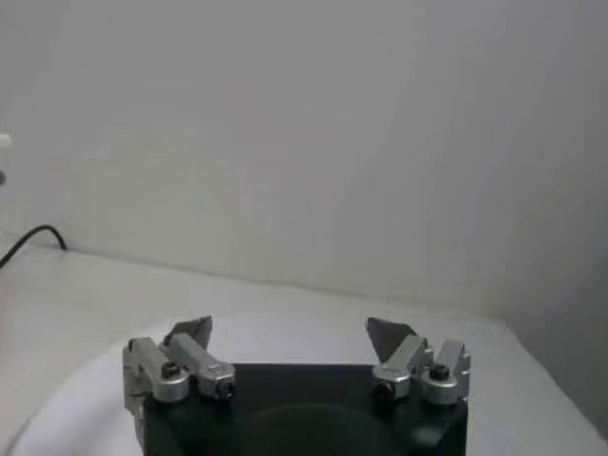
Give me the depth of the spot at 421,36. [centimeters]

about 47.9 cm

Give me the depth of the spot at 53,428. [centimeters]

about 23.6 cm

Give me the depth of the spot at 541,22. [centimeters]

about 46.7 cm

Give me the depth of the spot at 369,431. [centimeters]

about 13.0 cm

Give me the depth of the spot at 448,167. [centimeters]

about 51.2 cm

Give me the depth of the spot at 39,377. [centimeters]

about 31.2 cm

